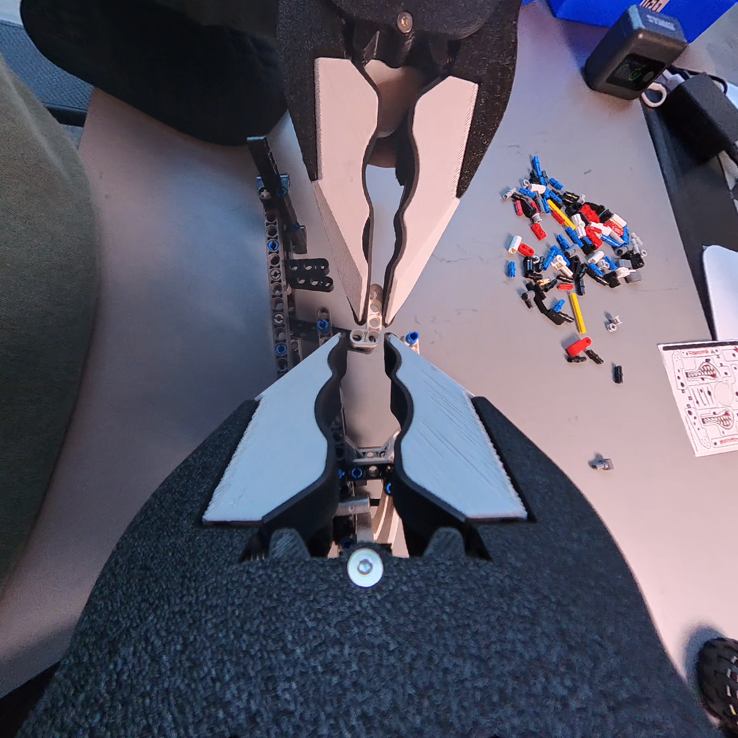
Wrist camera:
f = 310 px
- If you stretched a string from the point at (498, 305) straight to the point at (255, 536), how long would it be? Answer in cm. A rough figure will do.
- 27 cm
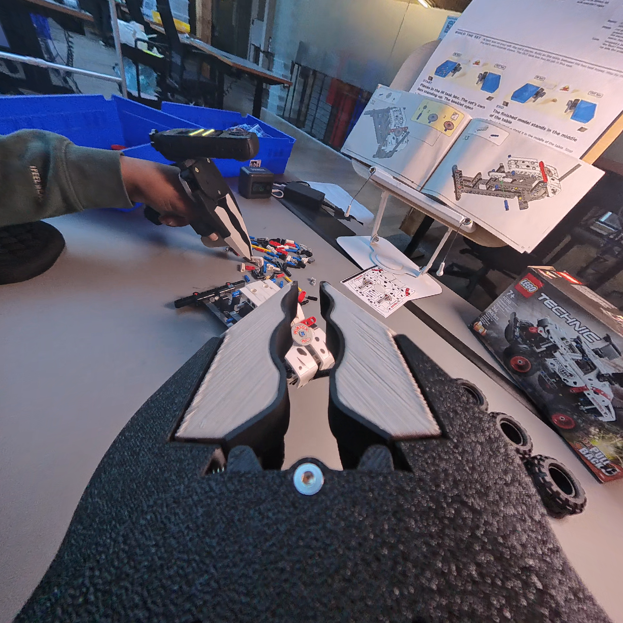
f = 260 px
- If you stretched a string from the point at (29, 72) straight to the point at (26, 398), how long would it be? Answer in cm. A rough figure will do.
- 340 cm
